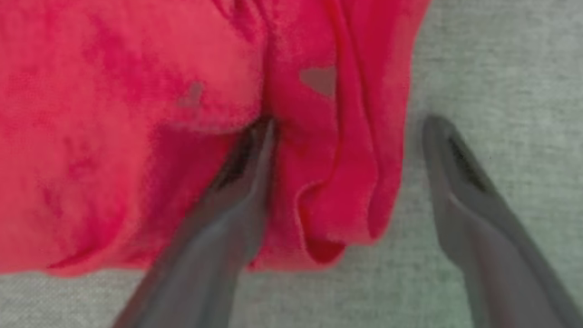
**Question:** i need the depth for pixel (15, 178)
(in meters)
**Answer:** 0.095 m.

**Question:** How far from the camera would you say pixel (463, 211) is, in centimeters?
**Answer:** 7.8 cm, roughly.

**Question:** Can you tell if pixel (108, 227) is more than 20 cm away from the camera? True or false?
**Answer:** False.

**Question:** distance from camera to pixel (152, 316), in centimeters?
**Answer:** 6.7 cm.

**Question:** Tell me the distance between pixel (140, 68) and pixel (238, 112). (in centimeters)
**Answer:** 2.1 cm or so.

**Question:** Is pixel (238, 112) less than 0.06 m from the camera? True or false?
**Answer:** False.

